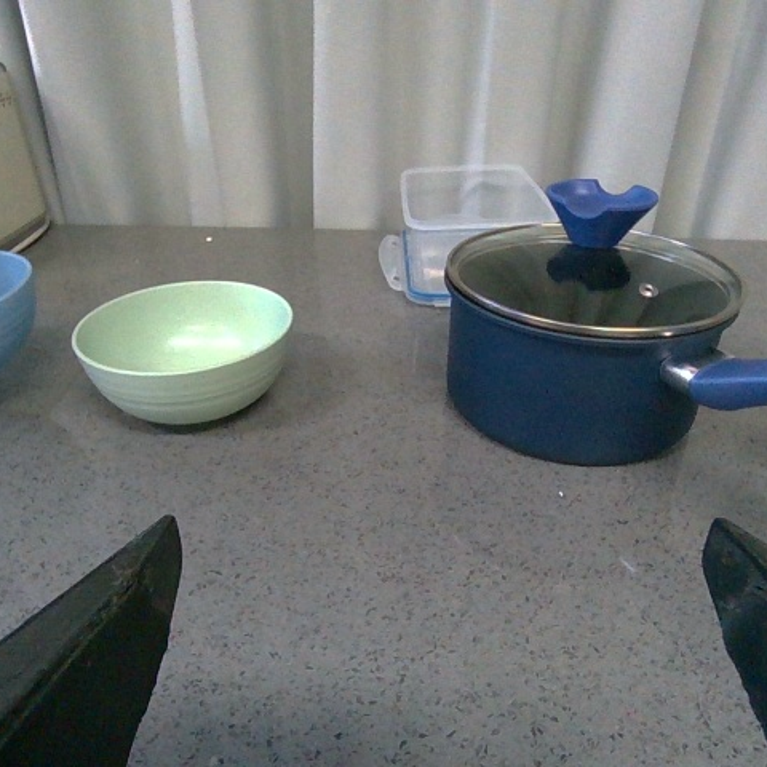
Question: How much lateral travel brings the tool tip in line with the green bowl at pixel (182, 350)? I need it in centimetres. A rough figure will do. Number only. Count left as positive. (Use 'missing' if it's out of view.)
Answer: 15

